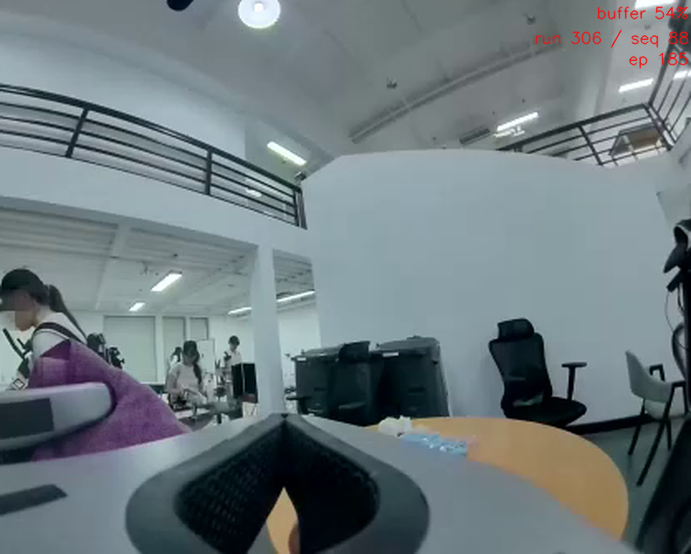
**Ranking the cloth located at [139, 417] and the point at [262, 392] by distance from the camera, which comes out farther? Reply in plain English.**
The point at [262, 392] is the more distant one.

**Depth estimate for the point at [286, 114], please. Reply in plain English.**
Looks like 4.19 m.

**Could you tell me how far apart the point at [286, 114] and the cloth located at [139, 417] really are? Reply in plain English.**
Just about 5.24 m.

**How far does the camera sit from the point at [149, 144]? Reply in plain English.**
I'd estimate 1.99 m.

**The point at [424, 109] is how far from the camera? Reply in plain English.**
Estimated at 5.35 m.

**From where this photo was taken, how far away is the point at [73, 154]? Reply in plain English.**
Looks like 1.29 m.

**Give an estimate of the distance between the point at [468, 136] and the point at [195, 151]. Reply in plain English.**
They're about 6.64 m apart.

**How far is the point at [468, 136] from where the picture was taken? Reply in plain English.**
I'd say 6.14 m.

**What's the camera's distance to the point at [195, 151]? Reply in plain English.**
2.48 m, roughly.

